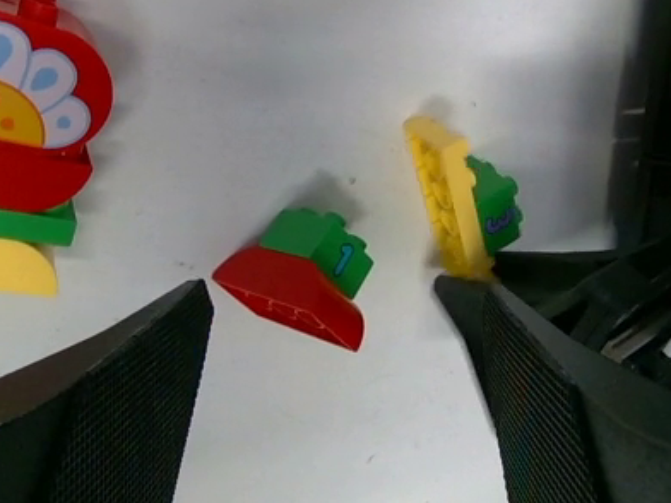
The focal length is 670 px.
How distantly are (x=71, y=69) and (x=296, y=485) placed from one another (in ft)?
0.85

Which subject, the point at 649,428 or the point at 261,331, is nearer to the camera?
the point at 649,428

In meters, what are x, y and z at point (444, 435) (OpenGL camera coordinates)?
(0.066, -0.110, -0.405)

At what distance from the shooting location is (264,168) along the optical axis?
0.875 ft

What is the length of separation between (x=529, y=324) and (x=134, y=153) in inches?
6.77

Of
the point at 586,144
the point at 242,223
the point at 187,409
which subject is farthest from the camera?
the point at 586,144

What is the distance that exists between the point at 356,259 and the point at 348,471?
0.550 feet

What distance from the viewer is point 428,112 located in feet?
0.93

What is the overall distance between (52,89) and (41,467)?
0.14m

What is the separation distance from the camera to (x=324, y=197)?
0.936 ft

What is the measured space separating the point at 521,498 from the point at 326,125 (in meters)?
0.18

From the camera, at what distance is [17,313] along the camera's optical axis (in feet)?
0.84

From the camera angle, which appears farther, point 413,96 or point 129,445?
point 413,96

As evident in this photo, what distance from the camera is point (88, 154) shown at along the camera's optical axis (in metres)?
0.21

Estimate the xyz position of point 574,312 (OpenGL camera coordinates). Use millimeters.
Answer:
(78, -20, -216)

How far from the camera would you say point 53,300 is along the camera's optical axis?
0.854ft

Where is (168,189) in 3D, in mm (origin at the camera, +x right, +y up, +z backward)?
(-63, 24, -255)

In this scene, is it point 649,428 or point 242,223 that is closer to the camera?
point 649,428

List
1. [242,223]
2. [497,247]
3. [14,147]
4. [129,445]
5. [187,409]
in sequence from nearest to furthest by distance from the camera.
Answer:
[129,445]
[187,409]
[14,147]
[242,223]
[497,247]

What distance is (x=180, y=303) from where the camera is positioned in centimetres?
13.1

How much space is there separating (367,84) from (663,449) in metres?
0.22

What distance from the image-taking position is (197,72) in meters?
0.24

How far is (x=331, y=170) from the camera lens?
11.00 inches
